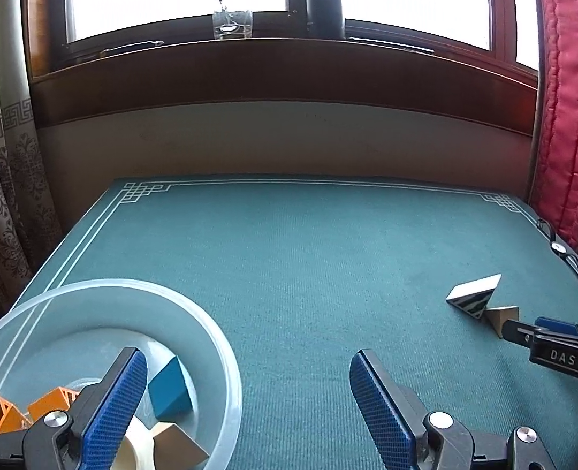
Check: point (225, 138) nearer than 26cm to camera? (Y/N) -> N
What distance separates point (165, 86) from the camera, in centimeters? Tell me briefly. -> Looking through the camera, point (165, 86) is about 51.2cm away.
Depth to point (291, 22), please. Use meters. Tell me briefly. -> Seen from the camera, point (291, 22) lies at a depth of 0.543m.
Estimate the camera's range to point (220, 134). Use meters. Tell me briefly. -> Measured from the camera, point (220, 134) is 0.562m away.
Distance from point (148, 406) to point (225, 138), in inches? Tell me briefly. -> The segment joining point (225, 138) and point (148, 406) has a length of 18.8in.
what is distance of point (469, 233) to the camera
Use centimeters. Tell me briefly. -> From the lens, point (469, 233) is about 41.5cm away.
